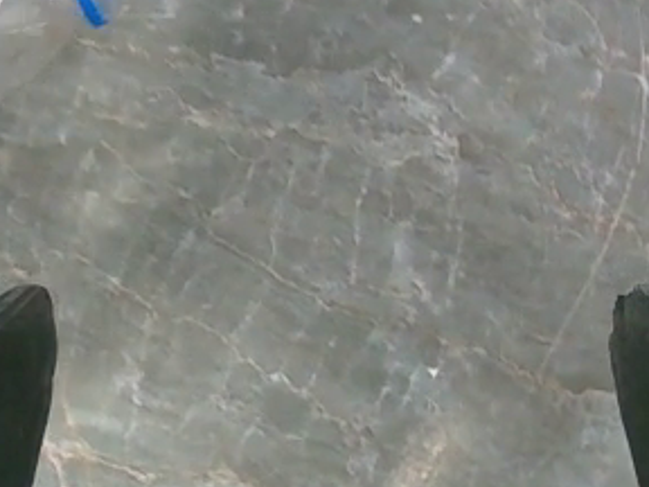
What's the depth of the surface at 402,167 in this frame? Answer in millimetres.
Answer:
352 mm
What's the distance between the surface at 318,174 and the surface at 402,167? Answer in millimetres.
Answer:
30 mm
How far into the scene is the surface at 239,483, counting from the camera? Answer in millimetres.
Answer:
347 mm
